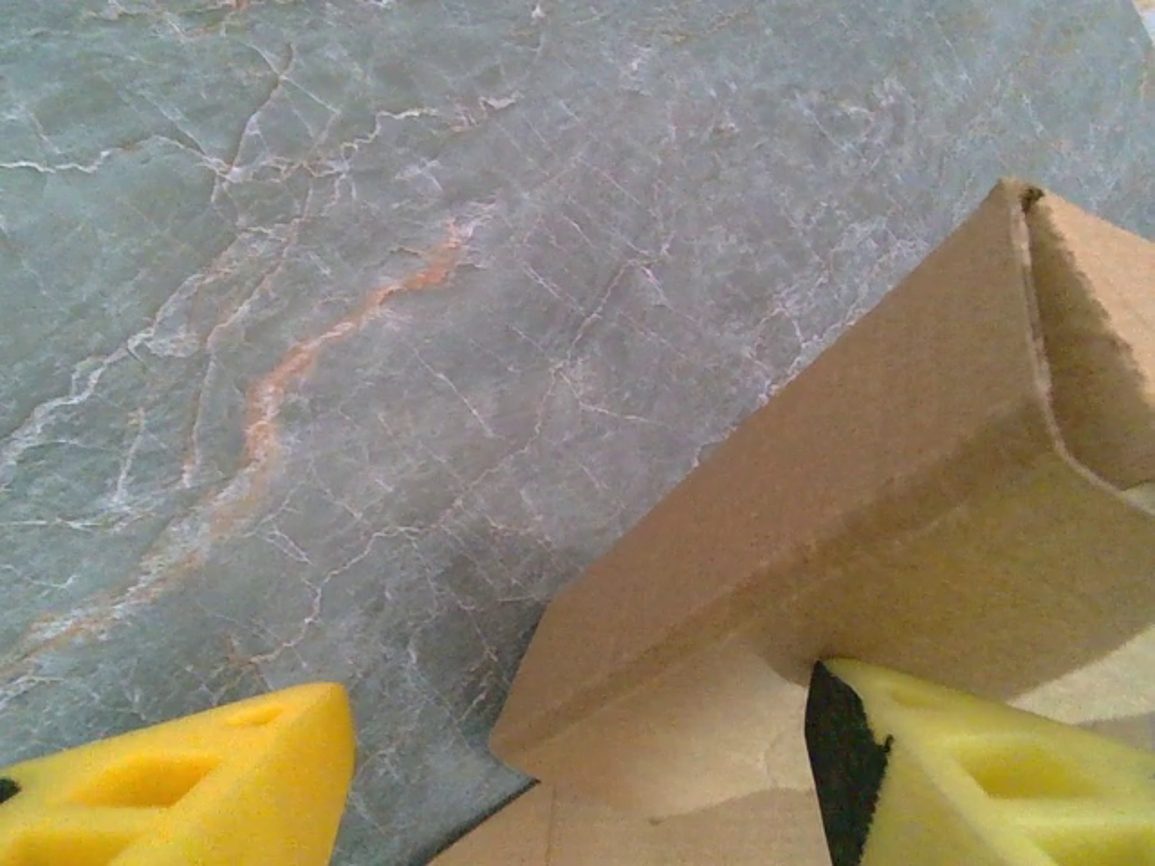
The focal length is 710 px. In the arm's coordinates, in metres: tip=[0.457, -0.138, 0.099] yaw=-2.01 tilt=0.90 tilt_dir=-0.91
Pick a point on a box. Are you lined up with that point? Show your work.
Box: pixel (867, 507)
Going straight down, the gripper lands at: (406, 687)
Gap right in the picture ≈ 0.017 m
Gap up in the picture ≈ 0.020 m
Picture right, in the arm's axes = (cos(yaw), sin(yaw)) = (cos(-2.01), sin(-2.01)) = (-0.425, -0.905)
Picture up, in the arm's axes = (-sin(yaw), cos(yaw)) = (0.905, -0.425)
Move = gap right × picture right + gap up × picture up = 0.017 × (-0.425, -0.905) + 0.020 × (0.905, -0.425) = (0.011, -0.024) m
Goal = tip + move = (0.457, -0.138) + (0.011, -0.024) = (0.468, -0.162) m
Length of the move = √(0.011² + (-0.024)²) = 0.026 m
Lined up (within 0.02 m)? 0.026 ≥ 0.02, so no
